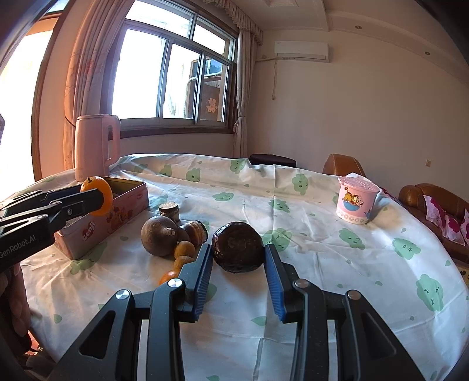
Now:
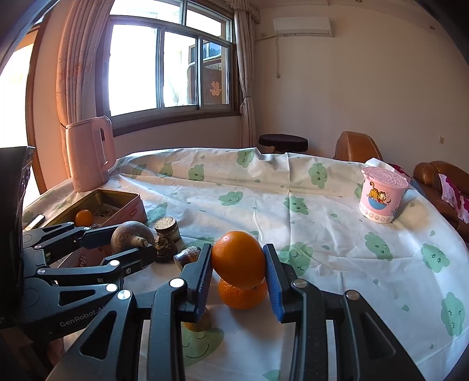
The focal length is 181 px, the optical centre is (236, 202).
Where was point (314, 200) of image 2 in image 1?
[295, 203]
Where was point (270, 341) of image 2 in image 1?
[257, 294]
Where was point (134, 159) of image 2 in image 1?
[136, 158]
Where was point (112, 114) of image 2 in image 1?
[113, 117]
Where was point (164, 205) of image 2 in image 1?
[164, 196]
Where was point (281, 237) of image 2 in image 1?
[265, 224]
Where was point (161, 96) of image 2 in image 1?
[161, 107]
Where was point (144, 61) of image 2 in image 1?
[149, 70]
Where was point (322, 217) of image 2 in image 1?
[301, 215]
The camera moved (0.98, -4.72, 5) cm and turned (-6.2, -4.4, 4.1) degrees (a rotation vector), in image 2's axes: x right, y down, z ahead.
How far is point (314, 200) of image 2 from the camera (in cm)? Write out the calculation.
In image 1: (295, 203)
Lens distortion: too large to triangulate
Depth ≈ 33.6 cm
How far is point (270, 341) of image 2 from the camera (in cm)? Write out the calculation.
In image 1: (257, 294)
Lens distortion: too large to triangulate
Depth ≈ 11.8 cm
